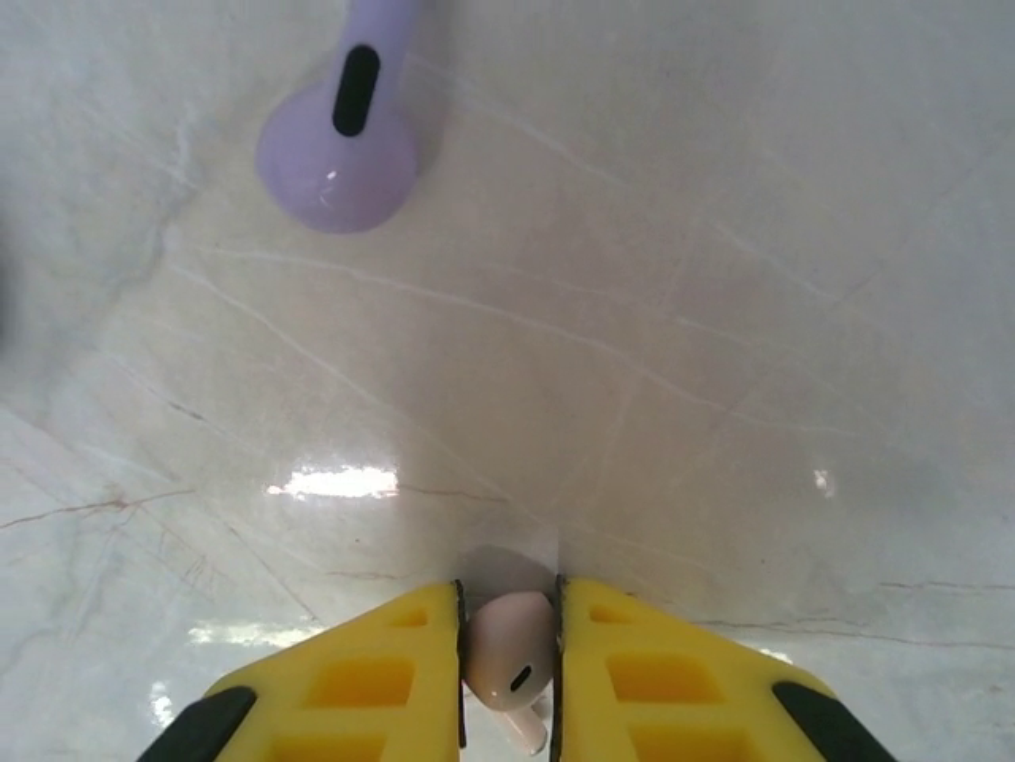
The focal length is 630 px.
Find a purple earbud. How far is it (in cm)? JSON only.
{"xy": [337, 151], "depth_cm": 5.7}
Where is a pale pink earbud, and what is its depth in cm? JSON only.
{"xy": [513, 634], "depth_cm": 8.7}
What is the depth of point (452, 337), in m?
0.078
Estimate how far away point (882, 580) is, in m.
0.084
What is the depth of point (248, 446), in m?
0.090
